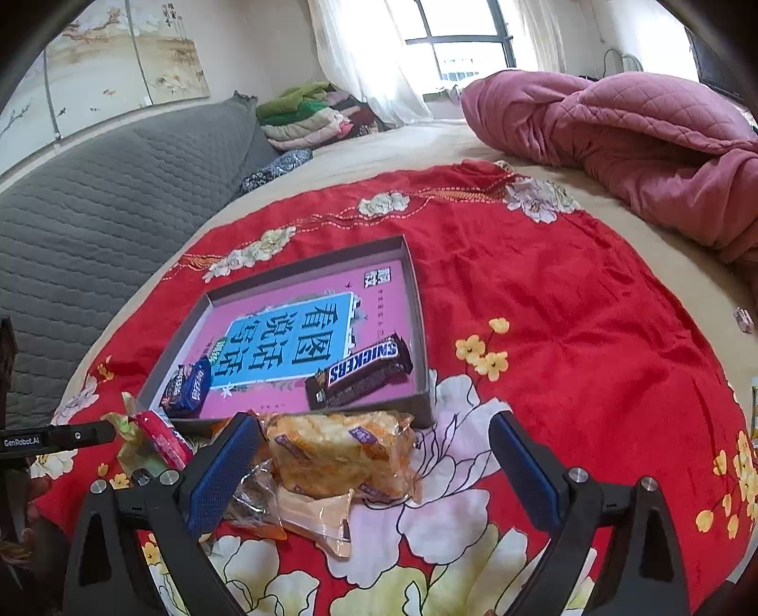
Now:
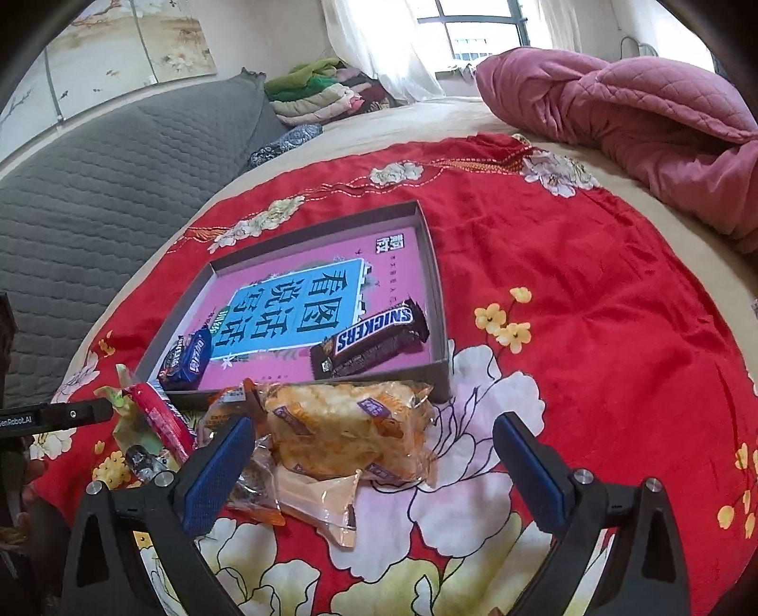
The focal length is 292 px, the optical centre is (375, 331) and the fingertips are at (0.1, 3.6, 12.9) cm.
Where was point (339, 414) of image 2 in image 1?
[333, 441]
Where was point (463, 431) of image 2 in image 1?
[444, 453]
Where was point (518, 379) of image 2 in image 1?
[495, 406]
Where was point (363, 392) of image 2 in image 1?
[353, 421]
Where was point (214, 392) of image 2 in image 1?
[217, 421]
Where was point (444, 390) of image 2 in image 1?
[427, 417]
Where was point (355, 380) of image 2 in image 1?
[346, 410]
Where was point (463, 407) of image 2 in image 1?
[444, 432]
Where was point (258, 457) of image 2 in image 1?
[261, 480]
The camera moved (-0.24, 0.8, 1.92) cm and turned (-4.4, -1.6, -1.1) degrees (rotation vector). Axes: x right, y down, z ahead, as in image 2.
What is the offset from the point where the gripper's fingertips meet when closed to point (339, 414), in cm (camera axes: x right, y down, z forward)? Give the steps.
Same point in image 1: (333, 441)
Lens distortion: small
Corrected for the turn = (333, 441) rotated by (4.4, 1.6, 1.1) degrees = (340, 415)
Parallax in x = 340 - 339 = 1 px, too small to triangulate
Depth by eye ≈ 12.7 cm
Right of the camera = (x - centre x) × depth / focal length = (339 - 375) × 12.7 / 292 = -1.6 cm
Down from the camera = (y - centre y) × depth / focal length = (414 - 331) × 12.7 / 292 = 3.6 cm
Offset = (right, down, depth) - fingertips = (-1.6, 3.6, 12.7) - (0.1, 3.6, 12.9) = (-1.7, 0.0, -0.2) cm
Between the fingers? yes
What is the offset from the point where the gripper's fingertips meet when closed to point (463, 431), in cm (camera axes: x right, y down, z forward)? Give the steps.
Same point in image 1: (444, 453)
Lens distortion: small
Corrected for the turn = (444, 453) rotated by (4.4, 1.6, 1.1) degrees = (448, 429)
Parallax in x = 448 - 463 = -15 px
Pixels from centre = 448 - 375 = 73 px
Depth = (focal length × move right - pixels from centre × move ahead) / parallax = (292 × (-0.24) - 73 × 1.92) / (-15) = (-70.08 - 140.16) / (-15) = -210.24 / (-15) = 14.0 cm
Right of the camera ≈ 4.5 cm
Down from the camera ≈ 5.2 cm
Offset = (right, down, depth) - fingertips = (4.5, 5.2, 14.0) - (0.1, 3.6, 12.9) = (4.4, 1.6, 1.1) cm
Between the fingers? maybe
